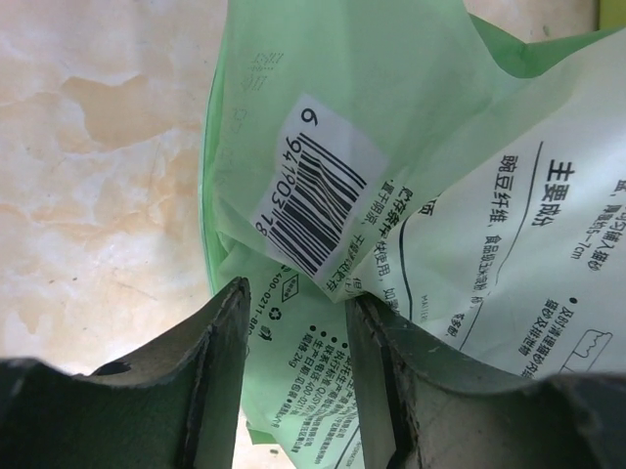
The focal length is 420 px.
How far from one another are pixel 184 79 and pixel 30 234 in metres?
0.093

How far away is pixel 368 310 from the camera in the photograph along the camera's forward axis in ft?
0.379

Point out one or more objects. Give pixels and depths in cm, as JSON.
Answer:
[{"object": "bag", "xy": [464, 194], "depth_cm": 11.4}]

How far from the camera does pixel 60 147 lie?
6.58 inches

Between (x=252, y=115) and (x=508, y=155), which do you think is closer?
(x=508, y=155)

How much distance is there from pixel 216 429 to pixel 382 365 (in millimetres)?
38

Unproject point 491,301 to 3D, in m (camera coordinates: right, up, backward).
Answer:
(0.054, -0.020, -0.129)

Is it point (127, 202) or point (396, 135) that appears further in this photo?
point (127, 202)

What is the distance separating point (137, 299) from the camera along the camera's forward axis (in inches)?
7.99

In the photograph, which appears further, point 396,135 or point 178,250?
point 178,250

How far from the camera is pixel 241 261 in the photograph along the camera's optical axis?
15.0 cm

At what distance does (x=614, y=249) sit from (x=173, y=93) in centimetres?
16.5

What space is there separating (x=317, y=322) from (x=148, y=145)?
0.106 meters

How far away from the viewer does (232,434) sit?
0.112 meters

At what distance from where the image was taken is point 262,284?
151 millimetres

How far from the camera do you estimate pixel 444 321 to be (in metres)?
0.133

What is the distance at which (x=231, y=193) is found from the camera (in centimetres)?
13.8

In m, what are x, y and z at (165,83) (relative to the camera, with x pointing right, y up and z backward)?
(-0.062, 0.063, -0.174)
